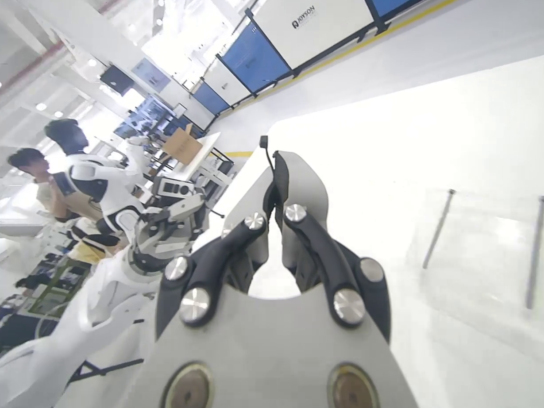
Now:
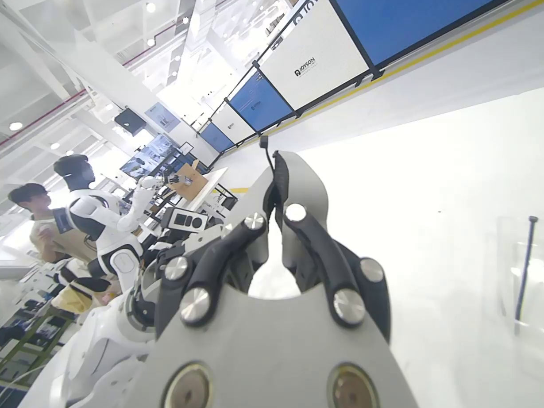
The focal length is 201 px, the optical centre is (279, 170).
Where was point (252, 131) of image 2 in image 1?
[248, 92]
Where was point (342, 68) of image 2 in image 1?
[345, 18]
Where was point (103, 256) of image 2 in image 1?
[109, 216]
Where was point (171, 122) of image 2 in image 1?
[160, 81]
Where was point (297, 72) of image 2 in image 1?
[294, 24]
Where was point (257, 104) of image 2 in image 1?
[252, 61]
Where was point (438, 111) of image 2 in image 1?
[439, 73]
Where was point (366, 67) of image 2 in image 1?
[370, 18]
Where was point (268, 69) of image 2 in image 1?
[263, 19]
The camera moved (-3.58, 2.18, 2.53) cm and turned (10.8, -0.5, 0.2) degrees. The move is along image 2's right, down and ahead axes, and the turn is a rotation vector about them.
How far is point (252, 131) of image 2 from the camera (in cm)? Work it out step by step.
Same point in image 1: (248, 92)
Lens distortion: small
With the camera's turn undone = (248, 92) rotated by (-10.8, 0.5, -0.2) degrees = (251, 133)
Disparity in y = 133 − 131 = 2 px, too small to triangulate
Depth by eye ≈ 428.0 cm
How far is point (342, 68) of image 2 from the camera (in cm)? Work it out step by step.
Same point in image 1: (345, 18)
Lens distortion: small
With the camera's turn undone = (345, 18) rotated by (-10.8, 0.5, -0.2) degrees = (339, 70)
Disparity in x = 339 − 342 = -3 px, too small to triangulate
Depth by eye ≈ 244.3 cm
